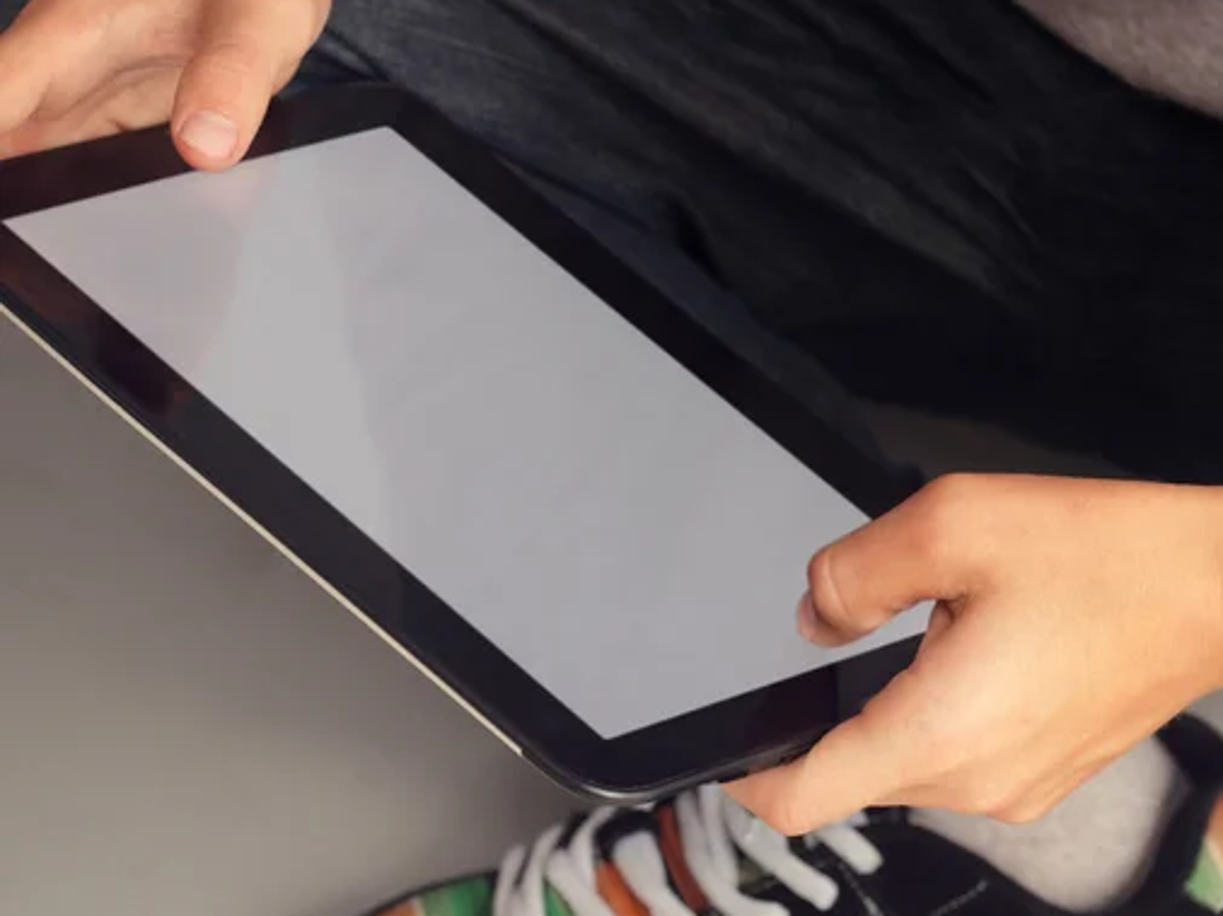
Measure the straight-line distance from the gray sock seen at 1081,835 to the shoe tongue seen at 619,885. I need it in millimeters. Number only.

130

Tell me the distance from the viewpoint to the shoe tongue seen at 619,885. I need it in millimeters. Number only.

834

